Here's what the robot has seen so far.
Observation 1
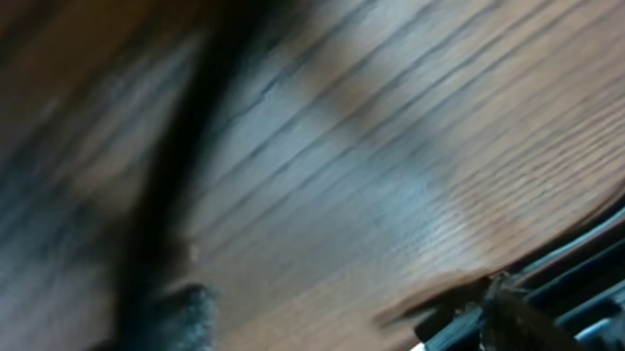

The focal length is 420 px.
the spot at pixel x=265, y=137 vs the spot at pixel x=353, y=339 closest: The spot at pixel x=265, y=137
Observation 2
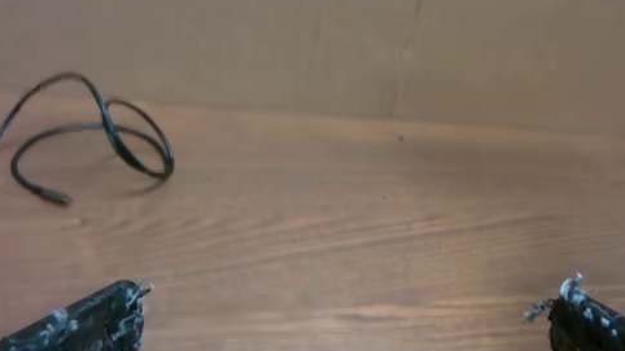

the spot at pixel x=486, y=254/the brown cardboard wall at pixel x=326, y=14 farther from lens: The brown cardboard wall at pixel x=326, y=14
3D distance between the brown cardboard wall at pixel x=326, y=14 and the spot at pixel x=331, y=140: 18 cm
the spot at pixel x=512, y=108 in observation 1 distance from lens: 10 cm
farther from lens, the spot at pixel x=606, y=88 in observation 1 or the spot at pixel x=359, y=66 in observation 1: The spot at pixel x=606, y=88 in observation 1
